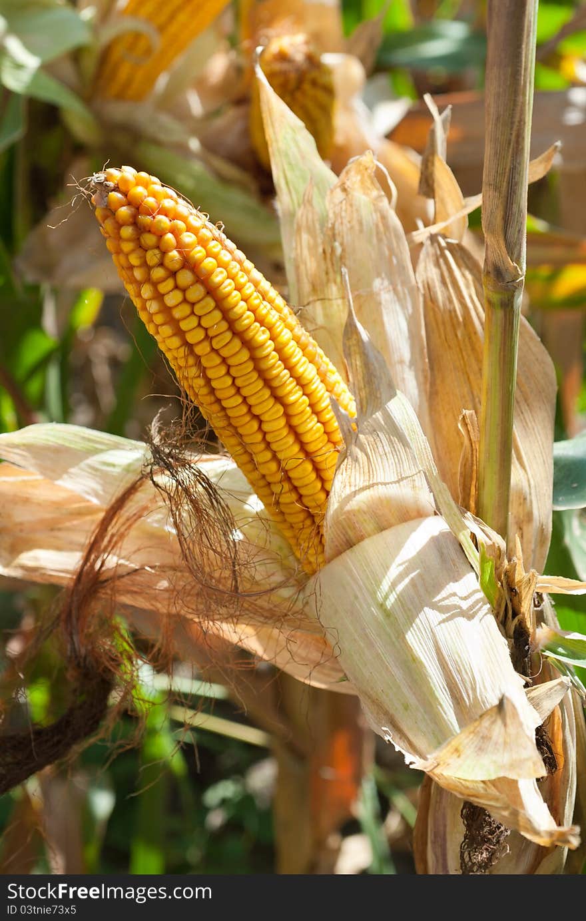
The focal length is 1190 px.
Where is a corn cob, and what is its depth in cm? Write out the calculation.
Position in the image: (230, 349)
Endpoints: (120, 170), (321, 562)
Size in the image = sqrt((321 - 120)**2 + (562 - 170)**2) = 441 px
Physical size ~ 15.8 cm
Distance = focal length * physical size / size in the image = 1190 * 15.8 / 441 = 42.6 cm
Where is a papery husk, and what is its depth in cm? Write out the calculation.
Position in the image: (463, 391)
Endpoints: (430, 238), (544, 562)
Size in the image = sqrt((544 - 430)**2 + (562 - 238)**2) = 343 px
Physical size ~ 13.9 cm
Distance = focal length * physical size / size in the image = 1190 * 13.9 / 343 = 48.2 cm
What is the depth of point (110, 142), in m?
0.70
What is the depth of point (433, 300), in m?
0.49
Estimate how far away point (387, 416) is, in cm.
43.2
